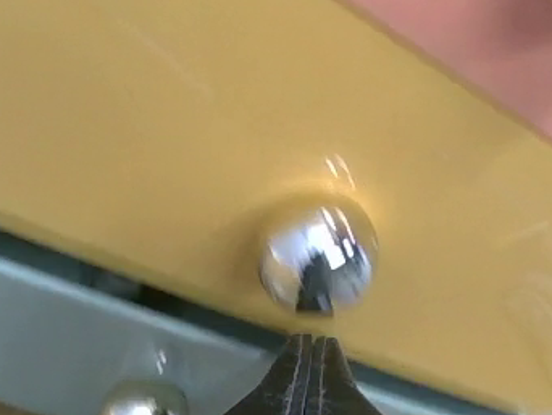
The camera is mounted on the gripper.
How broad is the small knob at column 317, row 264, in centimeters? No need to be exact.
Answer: 2 cm
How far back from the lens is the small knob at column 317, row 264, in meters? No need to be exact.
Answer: 0.11 m
